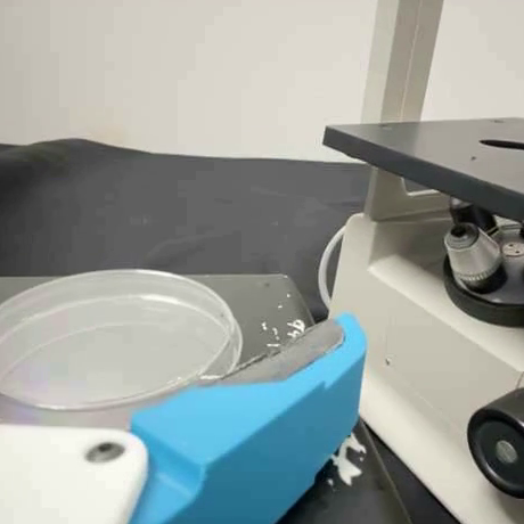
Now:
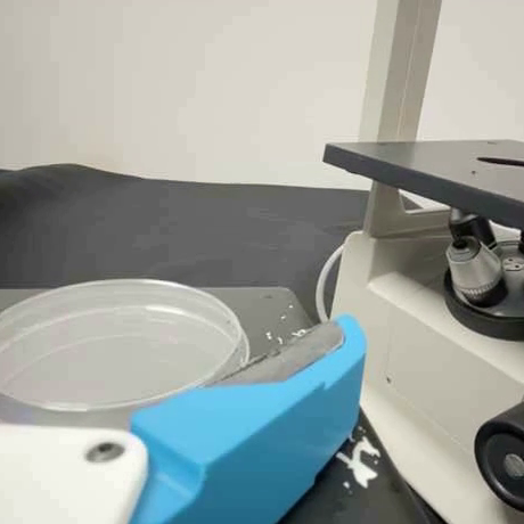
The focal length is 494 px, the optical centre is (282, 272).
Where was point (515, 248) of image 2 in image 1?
[516, 233]
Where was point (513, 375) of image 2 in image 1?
[509, 362]
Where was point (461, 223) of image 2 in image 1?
[462, 208]
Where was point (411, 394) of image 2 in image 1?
[410, 377]
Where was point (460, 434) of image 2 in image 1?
[457, 418]
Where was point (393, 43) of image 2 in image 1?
[396, 22]
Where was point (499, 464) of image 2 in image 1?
[491, 450]
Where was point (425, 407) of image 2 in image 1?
[423, 390]
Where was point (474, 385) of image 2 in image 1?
[470, 370]
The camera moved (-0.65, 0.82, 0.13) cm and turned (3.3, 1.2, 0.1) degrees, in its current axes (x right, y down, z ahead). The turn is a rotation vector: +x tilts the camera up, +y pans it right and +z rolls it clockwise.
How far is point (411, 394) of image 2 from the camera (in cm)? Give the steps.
Match in image 1: (410, 377)
Lens distortion: small
Without the rotation = (410, 377) rotated by (-3.3, -1.2, -0.1) degrees = (401, 406)
Disparity in y = 406 − 394 = 12 px
Pixels from centre = 406 − 272 = 134 px
Depth = (focal length × move down − pixels from centre × move ahead) ÷ disparity = (494 × 0.82 − 134 × 0.13) ÷ 12 = (405.08 − 17.42) ÷ 12 = 387.66 ÷ 12 = 32.3 cm
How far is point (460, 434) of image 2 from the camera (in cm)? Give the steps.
Match in image 1: (457, 418)
Lens distortion: small
Without the rotation = (457, 418) rotated by (-3.3, -1.2, -0.1) degrees = (449, 448)
Disparity in y = 448 − 434 = 14 px
Pixels from centre = 448 − 272 = 176 px
Depth = (focal length × move down − pixels from centre × move ahead) ÷ disparity = (494 × 0.82 − 176 × 0.13) ÷ 14 = (405.08 − 22.88) ÷ 14 = 382.2 ÷ 14 = 27.3 cm
